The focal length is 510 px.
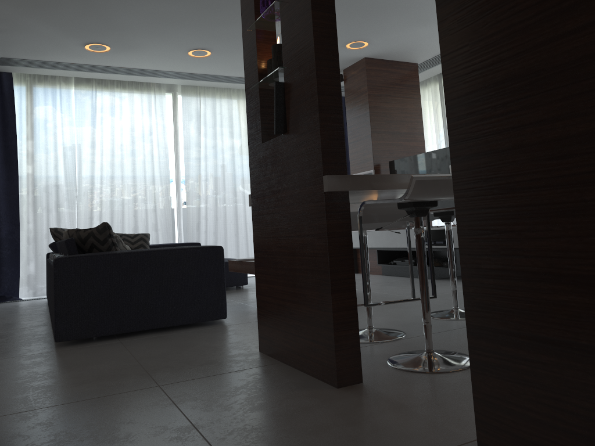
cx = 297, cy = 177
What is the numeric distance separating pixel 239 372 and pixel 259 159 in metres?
0.94

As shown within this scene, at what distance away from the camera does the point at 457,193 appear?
1.29 m

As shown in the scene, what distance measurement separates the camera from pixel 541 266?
1077 mm

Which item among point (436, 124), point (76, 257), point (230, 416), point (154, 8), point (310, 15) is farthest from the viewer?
point (436, 124)

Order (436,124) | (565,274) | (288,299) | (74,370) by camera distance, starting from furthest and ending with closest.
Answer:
(436,124), (74,370), (288,299), (565,274)

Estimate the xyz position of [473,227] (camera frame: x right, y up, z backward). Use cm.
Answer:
(43, -12, -124)

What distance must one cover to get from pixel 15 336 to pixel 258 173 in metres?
2.13

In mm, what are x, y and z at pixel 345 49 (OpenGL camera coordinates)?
(538, 1438, -5756)

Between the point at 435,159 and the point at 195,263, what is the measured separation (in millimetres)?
2946

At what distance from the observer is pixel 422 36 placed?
5.53 metres

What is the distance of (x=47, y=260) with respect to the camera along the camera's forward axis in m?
4.70

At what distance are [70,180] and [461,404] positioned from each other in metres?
5.55

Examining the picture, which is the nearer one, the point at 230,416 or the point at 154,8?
the point at 230,416

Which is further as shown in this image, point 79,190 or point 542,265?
point 79,190

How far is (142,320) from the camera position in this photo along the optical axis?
3.06m

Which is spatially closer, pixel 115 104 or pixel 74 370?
pixel 74 370

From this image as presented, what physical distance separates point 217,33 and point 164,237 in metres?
2.76

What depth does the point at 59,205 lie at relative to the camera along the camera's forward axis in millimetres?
5946

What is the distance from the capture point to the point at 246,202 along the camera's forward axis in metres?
7.00

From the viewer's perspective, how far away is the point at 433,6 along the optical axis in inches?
188

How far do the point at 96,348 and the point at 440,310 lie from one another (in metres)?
2.02

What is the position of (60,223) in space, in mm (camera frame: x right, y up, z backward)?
(-2741, -532, -5926)

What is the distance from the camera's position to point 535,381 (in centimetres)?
109
